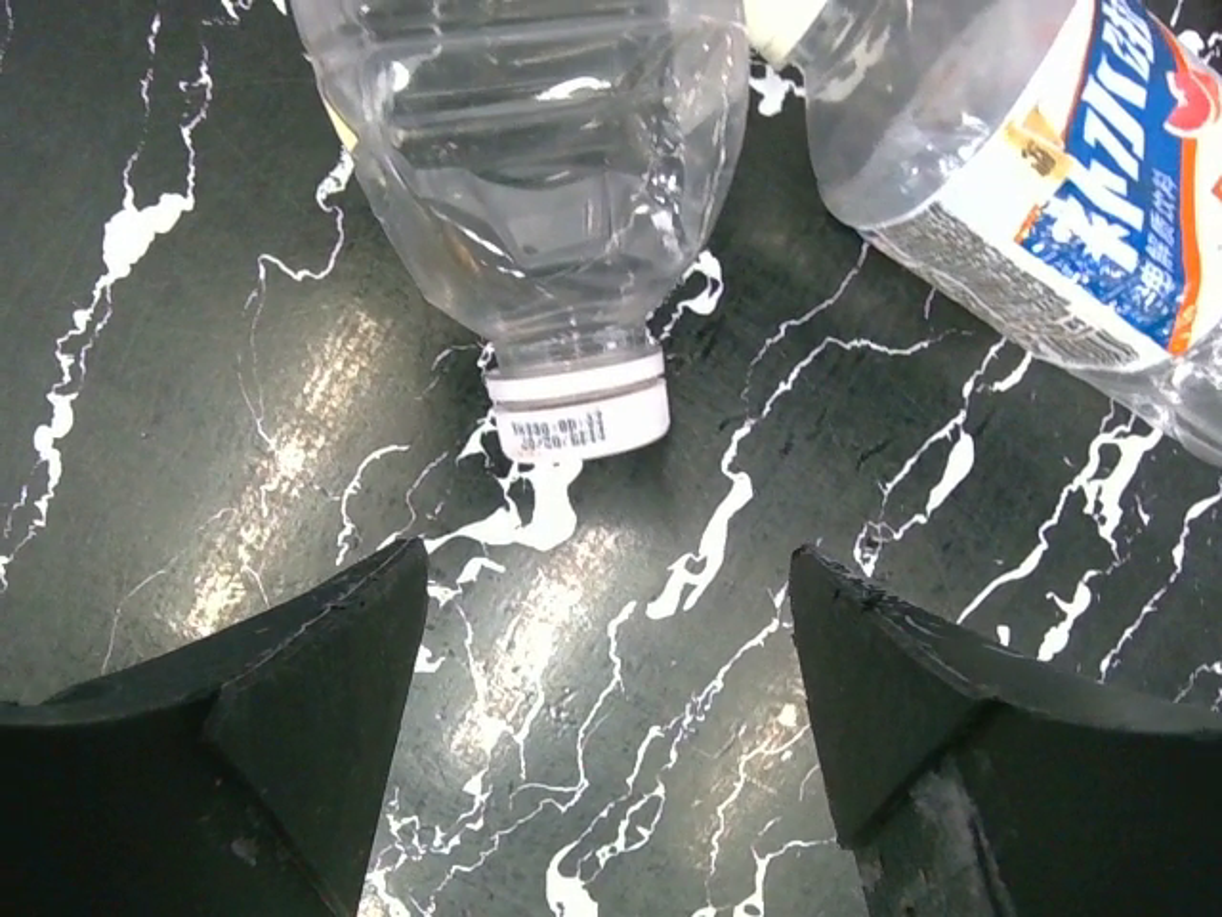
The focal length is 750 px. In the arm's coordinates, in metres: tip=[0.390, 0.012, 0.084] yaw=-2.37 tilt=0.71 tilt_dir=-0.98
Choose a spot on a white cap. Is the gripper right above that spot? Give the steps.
White cap: pixel (596, 411)
Spot straight below the gripper: (569, 490)
Gap right in the picture ≈ -0.001 m
Gap up in the picture ≈ 0.029 m
Picture right, in the arm's axes = (cos(yaw), sin(yaw)) = (cos(-2.37), sin(-2.37)) = (-0.717, -0.697)
Picture up, in the arm's axes = (-sin(yaw), cos(yaw)) = (0.697, -0.717)
Move = gap right · picture right + gap up · picture up = -0.001 · (-0.717, -0.697) + 0.029 · (0.697, -0.717) = (0.021, -0.020) m
Target = tip + move = (0.390, 0.012) + (0.021, -0.020) = (0.411, -0.008) m
Distance to move = √(0.021² + (-0.020)²) = 0.029 m
Lined up (within 0.02 m)? 0.029 ≥ 0.02, so no
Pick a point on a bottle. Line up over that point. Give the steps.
Bottle: pixel (1024, 148)
Spot straight below the gripper: (569, 490)
Gap right in the picture ≈ 0.086 m
Gap up in the picture ≈ 0.084 m
Picture right, in the arm's axes = (cos(yaw), sin(yaw)) = (cos(-2.37), sin(-2.37)) = (-0.717, -0.697)
Picture up, in the arm's axes = (-sin(yaw), cos(yaw)) = (0.697, -0.717)
Move = gap right · picture right + gap up · picture up = 0.086 · (-0.717, -0.697) + 0.084 · (0.697, -0.717) = (-0.003, -0.120) m
Target = tip + move = (0.390, 0.012) + (-0.003, -0.120) = (0.387, -0.108) m
Distance to move = √((-0.003)² + (-0.120)²) = 0.120 m
Lined up before moving (within 0.02 m)? 0.120 ≥ 0.02, so no
